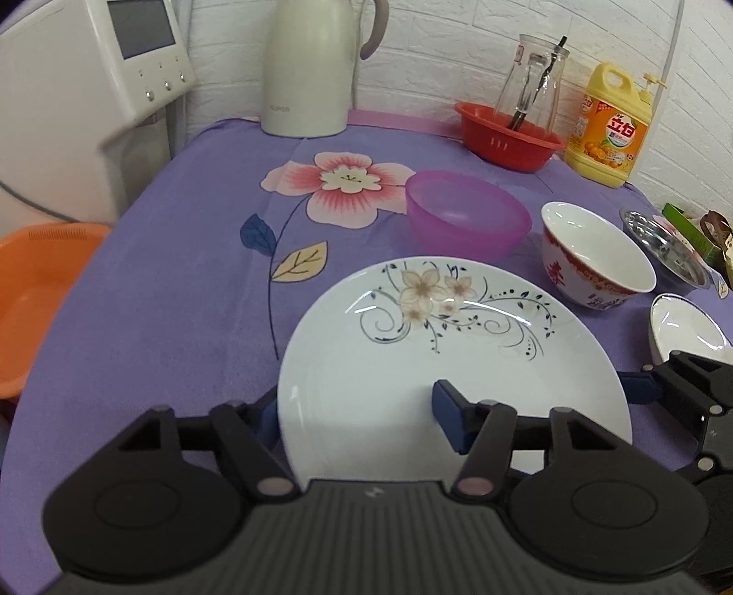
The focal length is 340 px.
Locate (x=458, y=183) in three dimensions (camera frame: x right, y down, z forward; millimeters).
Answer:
(69, -104, 278)

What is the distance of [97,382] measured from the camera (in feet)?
0.452

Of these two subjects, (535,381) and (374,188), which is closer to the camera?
(535,381)

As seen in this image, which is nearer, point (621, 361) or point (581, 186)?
point (621, 361)

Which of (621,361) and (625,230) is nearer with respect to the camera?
(621,361)

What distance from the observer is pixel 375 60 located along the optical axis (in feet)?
1.493

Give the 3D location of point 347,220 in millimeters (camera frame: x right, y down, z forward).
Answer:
(-25, -68, 273)

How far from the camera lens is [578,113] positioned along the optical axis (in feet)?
1.709

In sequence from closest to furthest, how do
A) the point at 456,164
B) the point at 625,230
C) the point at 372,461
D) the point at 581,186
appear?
1. the point at 372,461
2. the point at 625,230
3. the point at 456,164
4. the point at 581,186

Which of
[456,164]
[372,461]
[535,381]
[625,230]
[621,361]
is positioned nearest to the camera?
[372,461]

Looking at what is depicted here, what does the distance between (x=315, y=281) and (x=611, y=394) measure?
0.190m

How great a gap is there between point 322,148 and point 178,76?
0.883 ft

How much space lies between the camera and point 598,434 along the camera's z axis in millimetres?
73

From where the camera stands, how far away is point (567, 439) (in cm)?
7.3

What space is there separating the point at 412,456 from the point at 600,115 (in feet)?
2.031

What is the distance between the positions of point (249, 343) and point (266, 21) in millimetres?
520

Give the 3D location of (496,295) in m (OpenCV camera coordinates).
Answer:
(0.070, -0.005, 0.195)

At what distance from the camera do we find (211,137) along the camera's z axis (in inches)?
15.21

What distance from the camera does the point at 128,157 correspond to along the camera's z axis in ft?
1.171

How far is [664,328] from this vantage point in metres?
0.219

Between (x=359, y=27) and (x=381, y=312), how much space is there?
1.347ft

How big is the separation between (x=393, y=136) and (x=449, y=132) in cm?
11.6

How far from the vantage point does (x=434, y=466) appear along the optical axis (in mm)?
134
